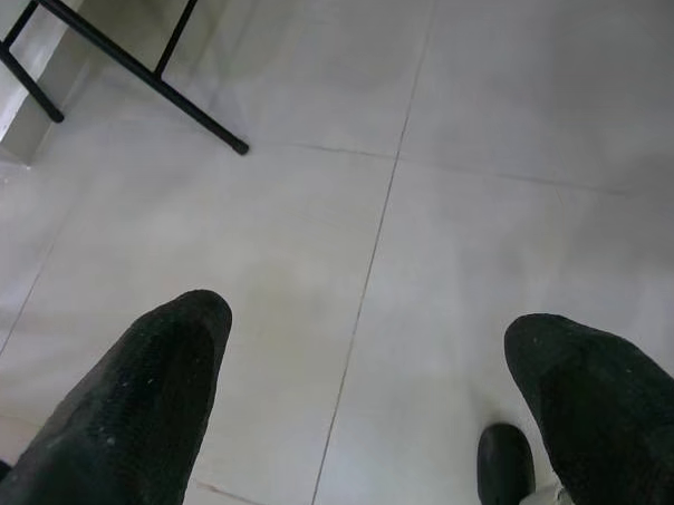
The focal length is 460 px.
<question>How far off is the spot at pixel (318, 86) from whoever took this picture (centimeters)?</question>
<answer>About 86 cm</answer>
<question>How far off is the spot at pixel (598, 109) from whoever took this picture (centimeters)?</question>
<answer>About 83 cm</answer>
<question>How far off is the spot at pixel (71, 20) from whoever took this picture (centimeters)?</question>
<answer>About 63 cm</answer>
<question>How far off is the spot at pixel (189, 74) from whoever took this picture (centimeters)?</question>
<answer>About 92 cm</answer>
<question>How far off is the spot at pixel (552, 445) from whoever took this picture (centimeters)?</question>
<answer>About 8 cm</answer>
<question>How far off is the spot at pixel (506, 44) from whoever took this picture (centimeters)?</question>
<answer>About 85 cm</answer>
